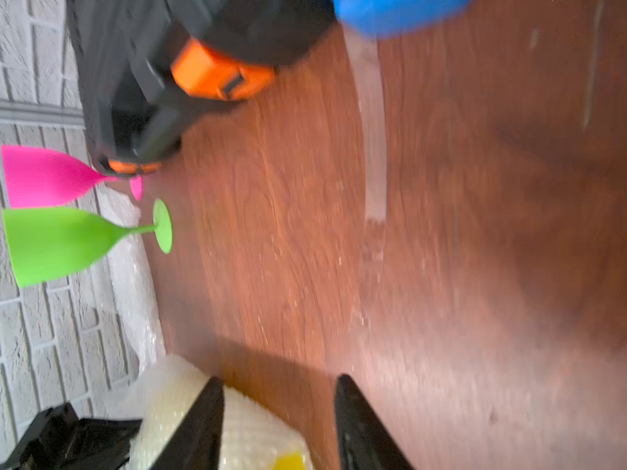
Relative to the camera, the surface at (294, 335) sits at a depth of two hundred thirteen millimetres.
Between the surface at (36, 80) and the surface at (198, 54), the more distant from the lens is the surface at (36, 80).
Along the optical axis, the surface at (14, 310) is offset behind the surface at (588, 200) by four hundred fifty-eight millimetres.
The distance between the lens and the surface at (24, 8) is three hundred eighty-four millimetres.
